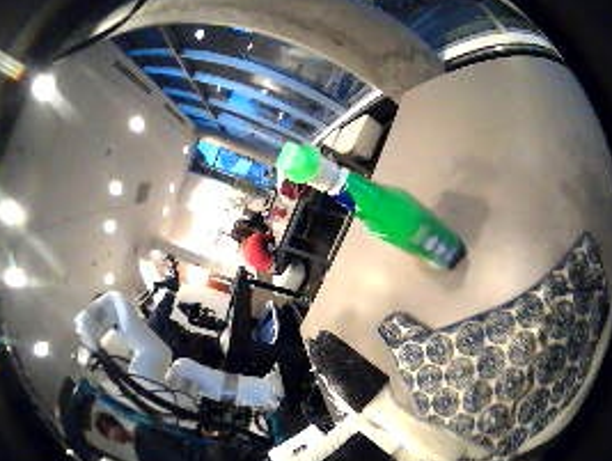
**What's the range from the camera to the spot at (200, 258), in centimeters?**
Its depth is about 559.2 centimeters.

**What's the range from the camera to the spot at (310, 152), in centimeters?**
Its depth is about 14.4 centimeters.

**What's the range from the camera to the spot at (388, 235), in centimeters?**
Its depth is about 17.4 centimeters.

